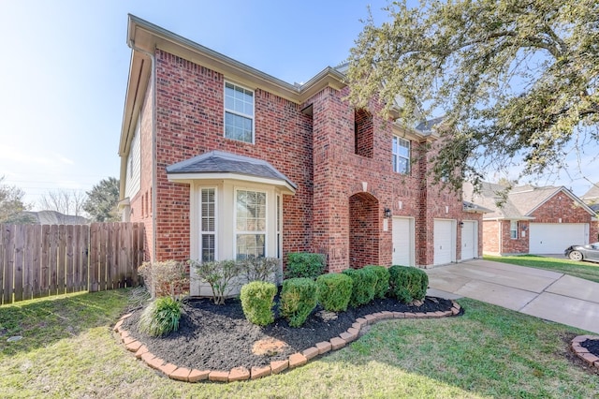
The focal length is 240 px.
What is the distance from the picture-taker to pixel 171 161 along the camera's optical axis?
5.93m

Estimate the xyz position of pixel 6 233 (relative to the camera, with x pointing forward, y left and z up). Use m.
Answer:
(5.86, 7.07, -0.82)

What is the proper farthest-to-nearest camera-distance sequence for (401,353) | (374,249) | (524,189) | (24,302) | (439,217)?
(524,189) → (439,217) → (374,249) → (24,302) → (401,353)

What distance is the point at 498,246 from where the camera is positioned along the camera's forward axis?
1856cm

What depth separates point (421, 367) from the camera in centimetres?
346

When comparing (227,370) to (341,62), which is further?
(341,62)

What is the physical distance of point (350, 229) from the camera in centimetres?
982

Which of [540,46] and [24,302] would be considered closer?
[540,46]

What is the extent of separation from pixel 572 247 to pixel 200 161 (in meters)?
24.3

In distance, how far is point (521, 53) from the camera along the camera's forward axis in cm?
472

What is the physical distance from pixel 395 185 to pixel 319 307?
22.7 feet

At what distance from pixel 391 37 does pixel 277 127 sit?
3960 millimetres

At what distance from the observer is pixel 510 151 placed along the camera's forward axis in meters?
5.21

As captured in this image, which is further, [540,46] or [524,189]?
[524,189]

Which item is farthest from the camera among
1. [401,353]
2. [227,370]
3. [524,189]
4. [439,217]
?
[524,189]

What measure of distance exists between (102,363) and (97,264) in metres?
4.58

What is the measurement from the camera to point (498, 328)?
4910 millimetres

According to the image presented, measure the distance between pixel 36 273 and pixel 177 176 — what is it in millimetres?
4696

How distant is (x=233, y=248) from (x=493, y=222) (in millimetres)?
21391

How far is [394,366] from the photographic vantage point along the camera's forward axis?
3451 millimetres

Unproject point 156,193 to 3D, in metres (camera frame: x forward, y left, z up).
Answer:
(5.73, 3.36, 0.14)

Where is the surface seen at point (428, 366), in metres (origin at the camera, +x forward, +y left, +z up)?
(3.48, -1.84, -2.39)

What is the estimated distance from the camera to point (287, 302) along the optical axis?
4.37 meters
